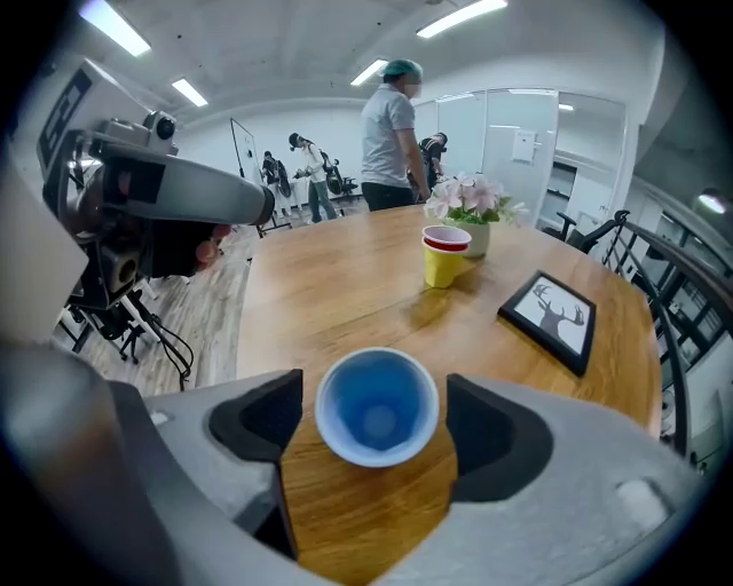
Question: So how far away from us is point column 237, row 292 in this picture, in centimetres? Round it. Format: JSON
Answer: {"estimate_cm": 163}

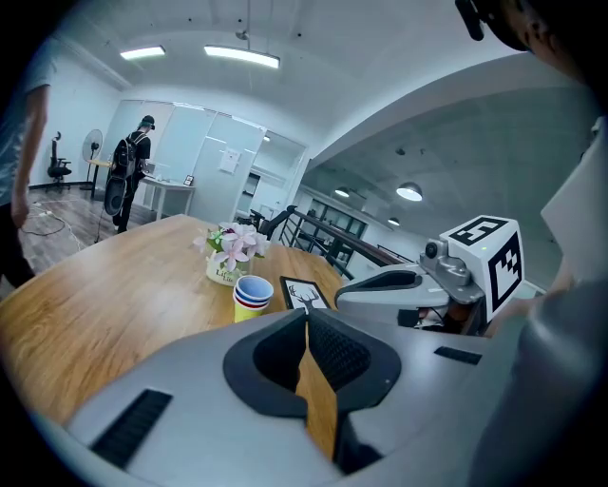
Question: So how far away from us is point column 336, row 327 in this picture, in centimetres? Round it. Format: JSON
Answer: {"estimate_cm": 7}

